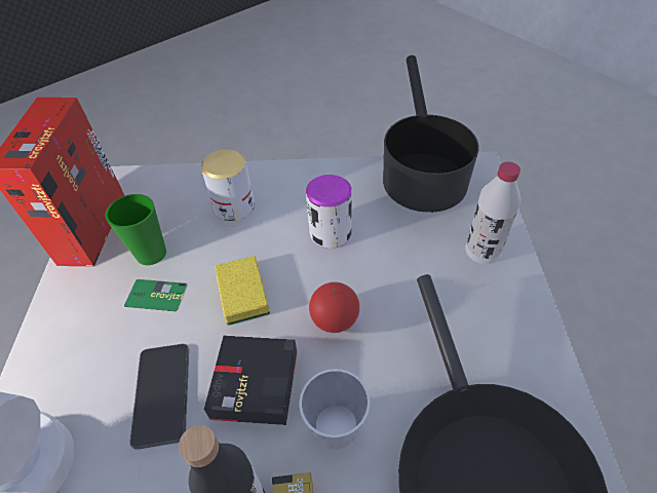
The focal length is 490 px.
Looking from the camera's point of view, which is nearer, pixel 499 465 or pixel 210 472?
pixel 210 472

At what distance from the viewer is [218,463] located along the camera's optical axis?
443 millimetres

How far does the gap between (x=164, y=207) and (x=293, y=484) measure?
0.560 metres

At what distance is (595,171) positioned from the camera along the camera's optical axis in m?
2.334

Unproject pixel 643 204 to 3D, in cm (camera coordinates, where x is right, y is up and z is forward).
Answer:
(143.3, 19.0, 218.1)

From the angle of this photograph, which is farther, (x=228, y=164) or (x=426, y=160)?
(x=426, y=160)

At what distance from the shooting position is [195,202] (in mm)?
937

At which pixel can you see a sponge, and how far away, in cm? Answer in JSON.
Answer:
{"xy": [241, 291], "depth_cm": 77.1}

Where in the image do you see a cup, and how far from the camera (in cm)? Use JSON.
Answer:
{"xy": [335, 407], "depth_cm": 67.0}

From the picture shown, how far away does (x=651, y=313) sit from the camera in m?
1.820

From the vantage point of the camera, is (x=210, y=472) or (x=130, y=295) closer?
(x=210, y=472)

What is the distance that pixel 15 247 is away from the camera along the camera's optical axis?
7.042 feet

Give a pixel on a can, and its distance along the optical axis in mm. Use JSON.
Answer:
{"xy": [228, 184], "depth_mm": 831}

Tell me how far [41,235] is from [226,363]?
36.9 centimetres

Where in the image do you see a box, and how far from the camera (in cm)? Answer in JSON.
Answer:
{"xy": [58, 180], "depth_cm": 74.3}

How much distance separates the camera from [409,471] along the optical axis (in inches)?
23.30

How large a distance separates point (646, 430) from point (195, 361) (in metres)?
1.529

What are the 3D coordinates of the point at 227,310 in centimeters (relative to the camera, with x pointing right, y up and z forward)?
(-15.1, -9.6, 74.9)

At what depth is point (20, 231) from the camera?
2203 mm

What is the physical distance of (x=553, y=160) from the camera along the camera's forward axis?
239.1 cm

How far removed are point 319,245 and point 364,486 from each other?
15.32 inches
